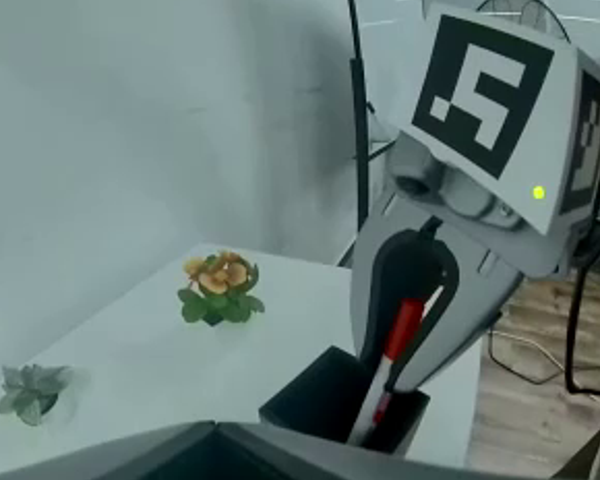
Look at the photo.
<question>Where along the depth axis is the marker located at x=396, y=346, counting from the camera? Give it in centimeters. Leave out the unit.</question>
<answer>19.0</answer>
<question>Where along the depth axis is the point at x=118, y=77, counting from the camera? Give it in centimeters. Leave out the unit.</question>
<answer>51.2</answer>
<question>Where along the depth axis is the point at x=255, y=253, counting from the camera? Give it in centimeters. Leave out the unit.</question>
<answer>66.0</answer>
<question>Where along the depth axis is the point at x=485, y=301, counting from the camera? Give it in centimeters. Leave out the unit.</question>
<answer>15.4</answer>
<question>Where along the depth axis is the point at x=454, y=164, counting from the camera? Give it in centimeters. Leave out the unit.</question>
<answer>14.1</answer>
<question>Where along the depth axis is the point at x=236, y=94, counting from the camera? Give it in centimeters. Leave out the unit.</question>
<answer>86.1</answer>
